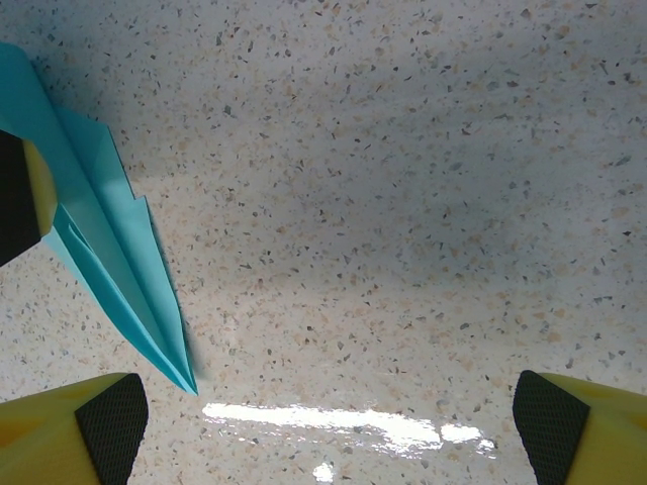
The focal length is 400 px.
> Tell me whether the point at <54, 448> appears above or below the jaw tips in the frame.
Below.
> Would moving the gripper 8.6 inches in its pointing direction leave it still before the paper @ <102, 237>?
No.
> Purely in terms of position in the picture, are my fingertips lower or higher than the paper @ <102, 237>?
Lower.
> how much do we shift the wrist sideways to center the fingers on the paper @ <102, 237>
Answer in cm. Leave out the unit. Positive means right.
-10.7
